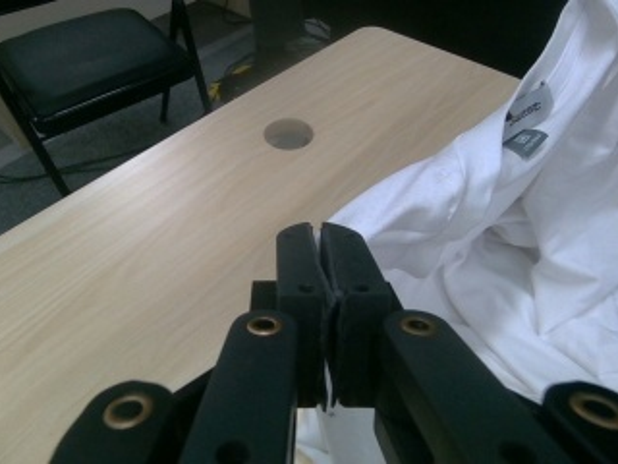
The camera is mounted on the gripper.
(1) Now determine: the point at (402, 47) or the point at (559, 103), which is farther from the camera? Use a full sentence.
Solution: When the point at (402, 47) and the point at (559, 103) are compared by camera distance, the farther is the point at (402, 47).
(2) What depth does the camera see the point at (97, 145) at? Use a full sentence.
Solution: The camera is separated from the point at (97, 145) by 134.5 cm.
(3) How far would I have to move to get from the point at (147, 41) to the point at (545, 86) in a straight line? Use a full sentence.
Solution: Between the point at (147, 41) and the point at (545, 86), the distance is 101.2 cm.
(4) Compared with the point at (545, 86), is the point at (338, 151) farther from the camera?
Solution: yep
(5) Is the point at (114, 178) nearer than 20 cm to the camera or not?
Solution: nope
(6) How far away does the point at (147, 41) sit from the point where this was shot? Use a full sentence.
Solution: The camera is separated from the point at (147, 41) by 98.8 cm.
